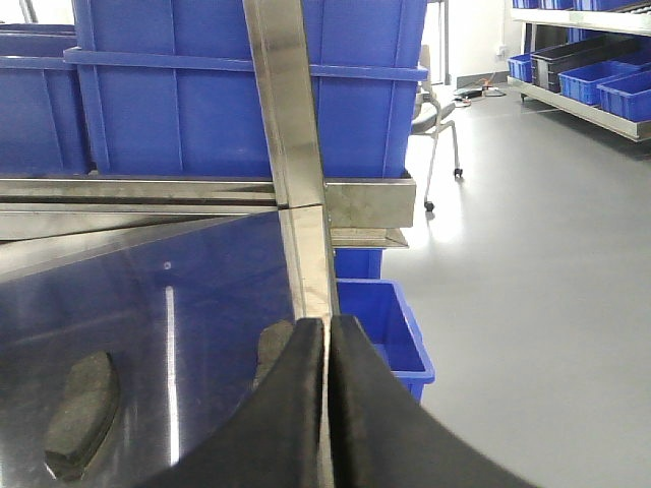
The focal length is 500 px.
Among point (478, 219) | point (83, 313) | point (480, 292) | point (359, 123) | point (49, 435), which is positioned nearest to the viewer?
point (49, 435)

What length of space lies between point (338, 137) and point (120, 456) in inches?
21.03

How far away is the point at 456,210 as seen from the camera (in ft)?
8.88

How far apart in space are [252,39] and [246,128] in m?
0.15

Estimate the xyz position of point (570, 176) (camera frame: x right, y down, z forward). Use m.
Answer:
(1.412, -0.298, 2.956)

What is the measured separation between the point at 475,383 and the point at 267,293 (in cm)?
124.4

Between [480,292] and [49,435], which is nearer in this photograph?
[49,435]

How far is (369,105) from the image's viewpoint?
732 mm

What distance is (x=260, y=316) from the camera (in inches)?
17.42

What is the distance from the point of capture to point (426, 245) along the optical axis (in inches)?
94.07

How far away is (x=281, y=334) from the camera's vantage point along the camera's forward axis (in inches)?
15.60

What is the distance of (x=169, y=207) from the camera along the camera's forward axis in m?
0.70

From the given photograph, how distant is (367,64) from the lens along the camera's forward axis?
2.321 ft

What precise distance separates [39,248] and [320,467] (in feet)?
1.62

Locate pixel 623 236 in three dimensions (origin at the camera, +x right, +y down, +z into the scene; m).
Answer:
(1.325, 0.039, 2.284)

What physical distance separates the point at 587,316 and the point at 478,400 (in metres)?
0.60

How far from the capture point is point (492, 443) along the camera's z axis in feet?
4.37

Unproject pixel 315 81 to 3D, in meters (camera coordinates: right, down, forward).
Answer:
(-0.014, -0.202, 0.702)

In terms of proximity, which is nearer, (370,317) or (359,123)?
(359,123)

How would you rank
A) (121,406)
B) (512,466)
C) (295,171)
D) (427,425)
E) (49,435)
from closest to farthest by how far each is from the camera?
(427,425) → (49,435) → (121,406) → (295,171) → (512,466)

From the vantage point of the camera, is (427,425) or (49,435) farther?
(49,435)

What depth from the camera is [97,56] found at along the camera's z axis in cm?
64.1

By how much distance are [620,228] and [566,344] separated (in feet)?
3.18
